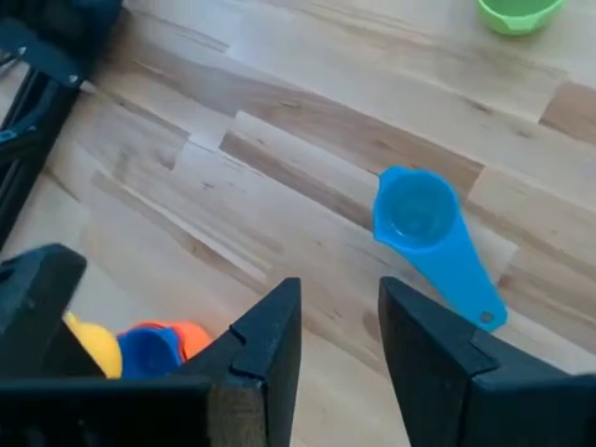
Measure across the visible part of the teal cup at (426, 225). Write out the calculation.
True span ≈ 11.0 cm
Opposite edges: (379, 182), (493, 285)
Span in the image = √((493 - 379)² + (285 - 182)²) = 154 px
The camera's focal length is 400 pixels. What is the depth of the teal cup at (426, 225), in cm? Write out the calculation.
Distance = focal length × true span / span in the image = 400 × 11.0 / 154 = 28.6 cm
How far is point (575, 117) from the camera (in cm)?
29.4
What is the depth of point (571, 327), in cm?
27.8
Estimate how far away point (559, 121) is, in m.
0.297
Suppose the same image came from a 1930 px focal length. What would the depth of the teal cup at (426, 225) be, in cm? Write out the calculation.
Distance = focal length × true span / span in the image = 1930 × 11.0 / 154 = 137.9 cm
